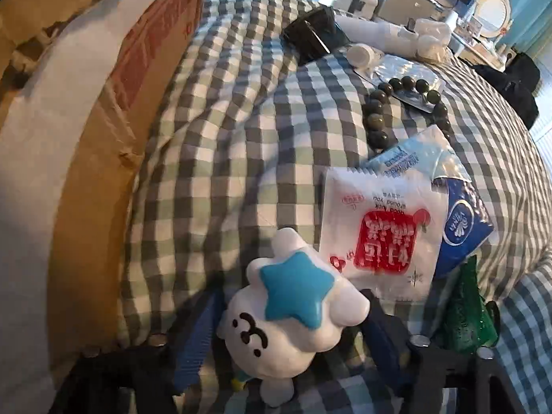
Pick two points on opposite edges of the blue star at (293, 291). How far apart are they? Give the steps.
True size: about 2.6 cm
Edge pixels: (288, 318), (302, 251)
Apparent size = sqrt((302 - 288)^2 + (318 - 251)^2) = 68 px
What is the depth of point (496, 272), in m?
0.137
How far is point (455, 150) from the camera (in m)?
0.143
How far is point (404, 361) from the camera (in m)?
0.066
